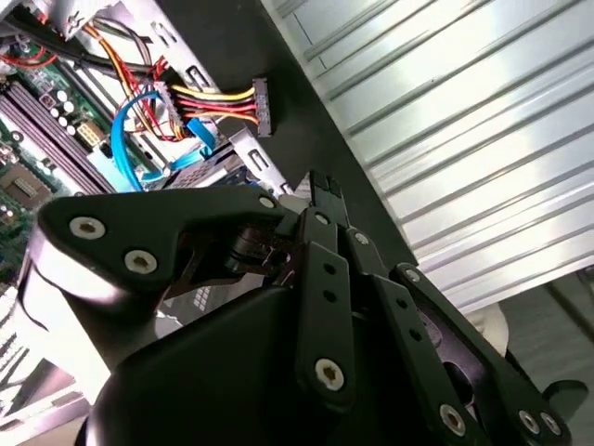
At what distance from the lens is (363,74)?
1.060ft

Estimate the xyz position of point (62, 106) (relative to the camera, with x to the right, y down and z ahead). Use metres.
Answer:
(-0.203, -0.100, 0.317)

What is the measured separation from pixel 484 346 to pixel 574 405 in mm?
885

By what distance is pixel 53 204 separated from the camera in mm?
72

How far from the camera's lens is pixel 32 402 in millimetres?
347

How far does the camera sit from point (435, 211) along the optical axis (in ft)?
1.30

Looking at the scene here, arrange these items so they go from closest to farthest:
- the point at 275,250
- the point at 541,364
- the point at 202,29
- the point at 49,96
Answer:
the point at 275,250 < the point at 202,29 < the point at 49,96 < the point at 541,364

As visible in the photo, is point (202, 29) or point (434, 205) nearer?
point (202, 29)

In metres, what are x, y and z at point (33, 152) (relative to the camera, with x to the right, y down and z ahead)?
(-0.248, -0.065, 0.344)

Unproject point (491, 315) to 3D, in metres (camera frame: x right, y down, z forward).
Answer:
(0.322, 0.155, 0.601)

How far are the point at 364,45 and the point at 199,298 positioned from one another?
0.826ft

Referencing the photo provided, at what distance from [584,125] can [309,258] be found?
382mm

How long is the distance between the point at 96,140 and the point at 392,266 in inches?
10.90

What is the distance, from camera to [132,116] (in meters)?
0.33

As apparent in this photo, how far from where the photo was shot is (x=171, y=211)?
0.09 m

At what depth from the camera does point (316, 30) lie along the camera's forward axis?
304 mm

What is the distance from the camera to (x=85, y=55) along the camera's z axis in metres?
0.26

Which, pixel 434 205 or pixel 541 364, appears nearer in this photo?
pixel 434 205

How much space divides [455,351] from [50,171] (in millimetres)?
384

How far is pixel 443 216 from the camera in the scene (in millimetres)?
400

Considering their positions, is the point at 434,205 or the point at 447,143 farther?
the point at 434,205

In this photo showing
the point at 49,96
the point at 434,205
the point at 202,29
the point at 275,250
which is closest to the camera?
the point at 275,250

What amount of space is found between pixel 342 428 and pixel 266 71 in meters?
0.14
